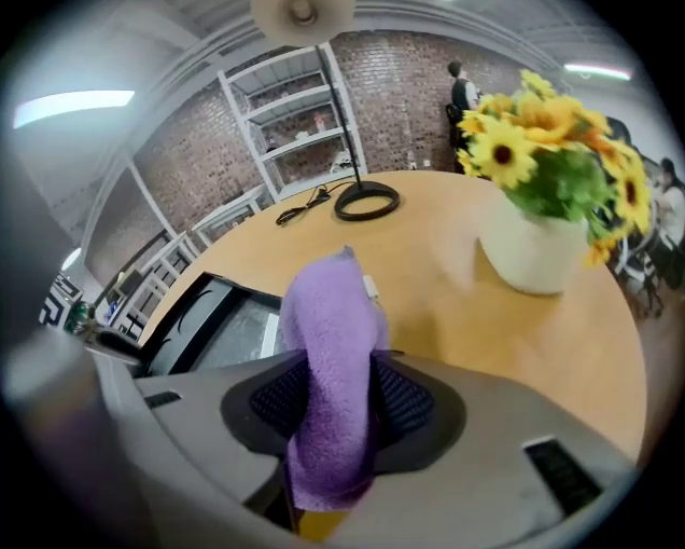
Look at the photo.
(1) depth of the cloth
Round it. Not visible? Then just say 'NOT_FOUND'.
Solution: Approx. 0.09 metres
(2) What's the camera's distance to point (420,313)? Round it.
Solution: Approx. 0.14 metres
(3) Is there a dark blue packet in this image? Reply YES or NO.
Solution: NO
